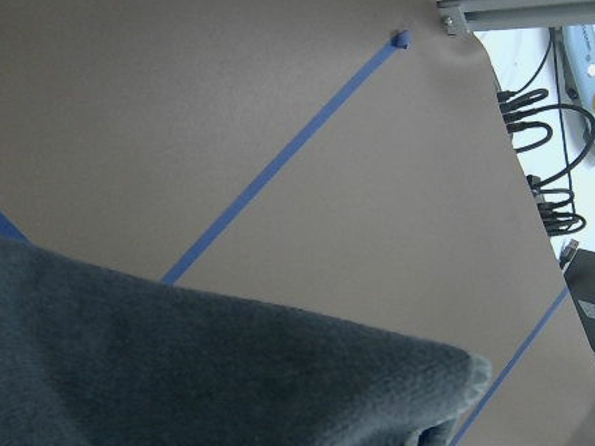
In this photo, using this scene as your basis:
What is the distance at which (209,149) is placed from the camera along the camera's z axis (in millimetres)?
438

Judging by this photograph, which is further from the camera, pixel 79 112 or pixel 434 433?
pixel 79 112

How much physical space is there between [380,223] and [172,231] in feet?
0.659

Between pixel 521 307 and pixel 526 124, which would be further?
pixel 526 124

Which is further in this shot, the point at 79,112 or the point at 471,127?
the point at 471,127

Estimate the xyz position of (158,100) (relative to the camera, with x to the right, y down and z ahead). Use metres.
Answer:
(-0.090, -0.080, 0.408)

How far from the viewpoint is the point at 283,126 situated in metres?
0.473

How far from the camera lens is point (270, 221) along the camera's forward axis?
484mm

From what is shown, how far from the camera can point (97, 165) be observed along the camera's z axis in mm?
390

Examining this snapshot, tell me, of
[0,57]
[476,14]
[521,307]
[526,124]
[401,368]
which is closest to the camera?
[401,368]

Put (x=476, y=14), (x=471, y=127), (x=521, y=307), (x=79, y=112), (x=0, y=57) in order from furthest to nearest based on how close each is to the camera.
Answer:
(x=521, y=307) > (x=471, y=127) > (x=476, y=14) > (x=79, y=112) > (x=0, y=57)

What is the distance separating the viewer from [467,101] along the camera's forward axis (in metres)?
0.597

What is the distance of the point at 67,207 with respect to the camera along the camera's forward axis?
38.3 centimetres

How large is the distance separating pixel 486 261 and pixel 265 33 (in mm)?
350

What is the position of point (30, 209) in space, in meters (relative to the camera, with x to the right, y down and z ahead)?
(-0.159, -0.008, 0.369)

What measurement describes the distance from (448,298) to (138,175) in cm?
35.6

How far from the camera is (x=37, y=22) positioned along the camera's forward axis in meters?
0.353

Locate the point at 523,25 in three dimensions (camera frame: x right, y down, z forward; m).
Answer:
(0.173, -0.152, 0.503)

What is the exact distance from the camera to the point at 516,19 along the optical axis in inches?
19.85

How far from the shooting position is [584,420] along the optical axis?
2.863 ft

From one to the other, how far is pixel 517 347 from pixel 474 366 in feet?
2.031

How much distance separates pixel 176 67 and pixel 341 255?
0.214 metres

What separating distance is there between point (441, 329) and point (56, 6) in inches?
18.12
